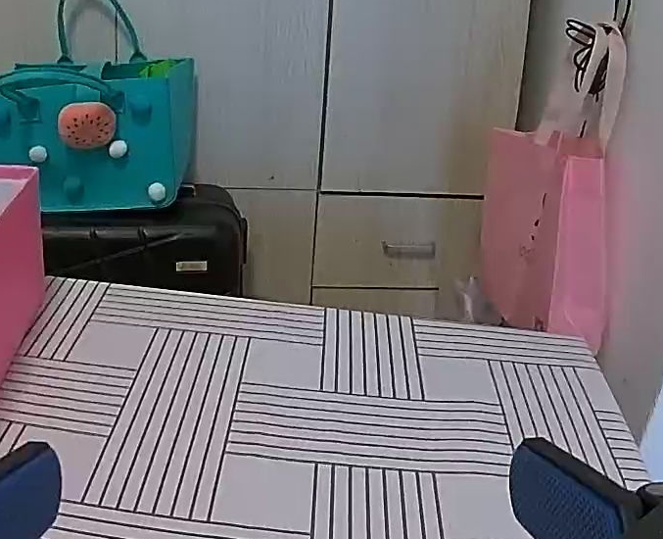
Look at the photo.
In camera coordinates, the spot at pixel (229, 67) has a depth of 46.5 inches.
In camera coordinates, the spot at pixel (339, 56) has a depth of 47.3 inches.
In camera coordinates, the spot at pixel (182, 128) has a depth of 42.8 inches.
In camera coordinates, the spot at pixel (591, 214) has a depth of 33.9 inches.
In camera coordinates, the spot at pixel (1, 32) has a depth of 43.1 inches.
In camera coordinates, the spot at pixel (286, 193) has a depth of 51.0 inches.
